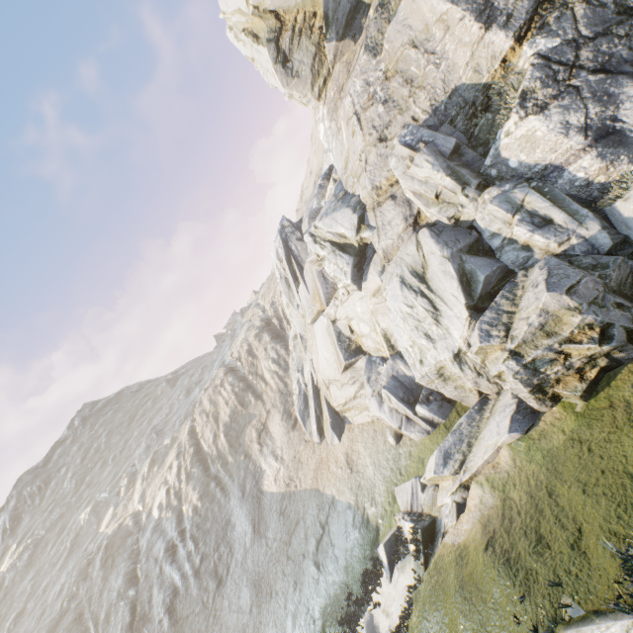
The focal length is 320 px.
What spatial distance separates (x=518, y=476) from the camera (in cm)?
816

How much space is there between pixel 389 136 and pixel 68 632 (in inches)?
1963

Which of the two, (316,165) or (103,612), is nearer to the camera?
(103,612)

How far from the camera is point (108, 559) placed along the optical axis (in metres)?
35.0

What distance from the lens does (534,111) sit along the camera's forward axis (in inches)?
362

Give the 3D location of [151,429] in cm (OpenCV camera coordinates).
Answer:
(-2966, 2040, 5700)

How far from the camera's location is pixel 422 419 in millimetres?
13648

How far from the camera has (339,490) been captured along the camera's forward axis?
58.1 ft

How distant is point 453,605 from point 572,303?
7.73 metres

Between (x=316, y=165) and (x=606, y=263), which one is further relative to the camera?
(x=316, y=165)

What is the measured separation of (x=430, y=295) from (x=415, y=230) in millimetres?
3314

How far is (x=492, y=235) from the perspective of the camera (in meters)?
10.5

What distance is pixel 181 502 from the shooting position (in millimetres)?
32094

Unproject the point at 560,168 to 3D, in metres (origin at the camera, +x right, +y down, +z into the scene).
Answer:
(7.01, -4.25, 9.09)

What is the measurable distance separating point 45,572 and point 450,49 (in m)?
78.5

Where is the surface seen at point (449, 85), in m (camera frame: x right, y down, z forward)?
(4.89, -8.48, 11.62)

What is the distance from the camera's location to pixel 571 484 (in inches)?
261

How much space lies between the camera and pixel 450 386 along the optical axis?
39.3 ft

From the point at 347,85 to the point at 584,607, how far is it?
20220 millimetres

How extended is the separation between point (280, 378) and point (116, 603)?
24130 millimetres

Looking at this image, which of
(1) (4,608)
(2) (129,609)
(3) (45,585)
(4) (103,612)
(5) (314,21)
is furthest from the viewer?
(1) (4,608)

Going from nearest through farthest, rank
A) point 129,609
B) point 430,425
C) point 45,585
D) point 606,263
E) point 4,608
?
1. point 606,263
2. point 430,425
3. point 129,609
4. point 45,585
5. point 4,608

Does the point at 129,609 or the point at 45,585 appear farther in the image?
the point at 45,585
